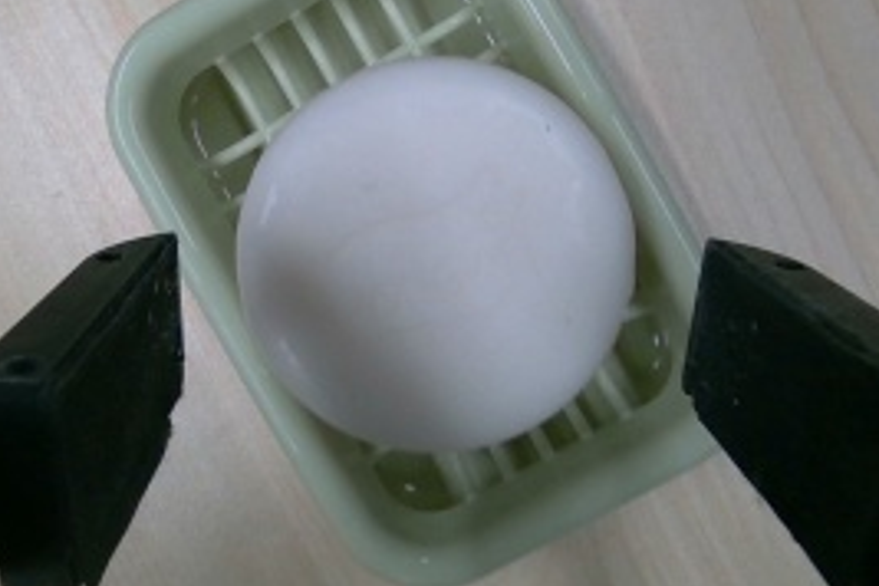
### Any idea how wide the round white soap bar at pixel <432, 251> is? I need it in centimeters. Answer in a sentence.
The span of the round white soap bar at pixel <432, 251> from edge to edge is 6.3 cm.

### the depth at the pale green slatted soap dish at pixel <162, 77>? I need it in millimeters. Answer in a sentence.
The depth of the pale green slatted soap dish at pixel <162, 77> is 136 mm.

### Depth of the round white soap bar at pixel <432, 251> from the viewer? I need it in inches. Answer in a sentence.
In this image, the depth of the round white soap bar at pixel <432, 251> is roughly 4.4 in.

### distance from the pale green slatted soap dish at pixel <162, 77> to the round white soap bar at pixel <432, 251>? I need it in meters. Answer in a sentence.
The segment joining the pale green slatted soap dish at pixel <162, 77> and the round white soap bar at pixel <432, 251> has a length of 0.064 m.

